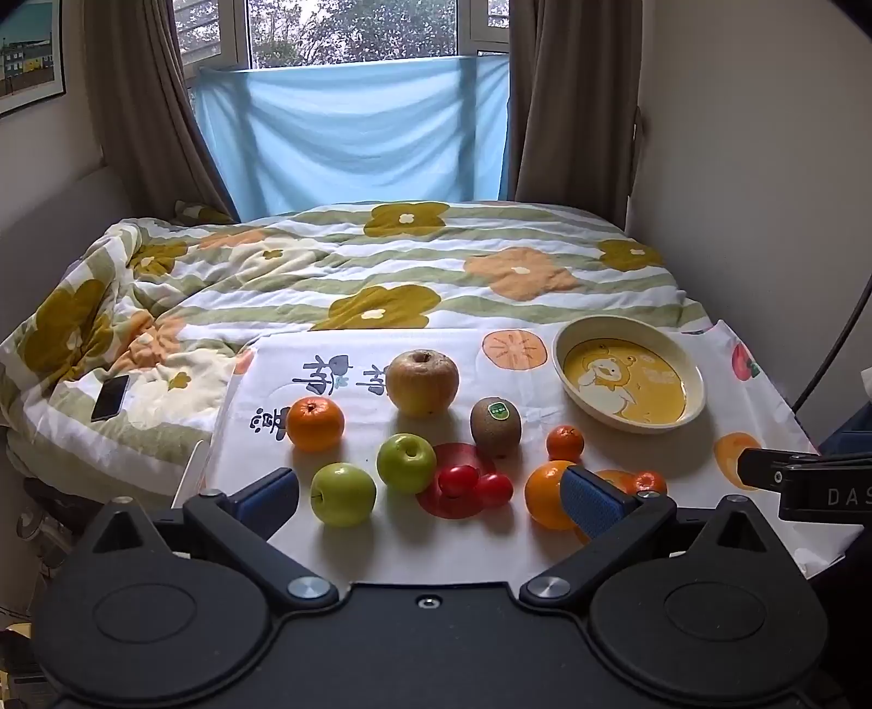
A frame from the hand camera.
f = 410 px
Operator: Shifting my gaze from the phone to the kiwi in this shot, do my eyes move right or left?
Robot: right
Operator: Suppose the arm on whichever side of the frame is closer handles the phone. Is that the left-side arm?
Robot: yes
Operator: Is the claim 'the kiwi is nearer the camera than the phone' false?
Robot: no
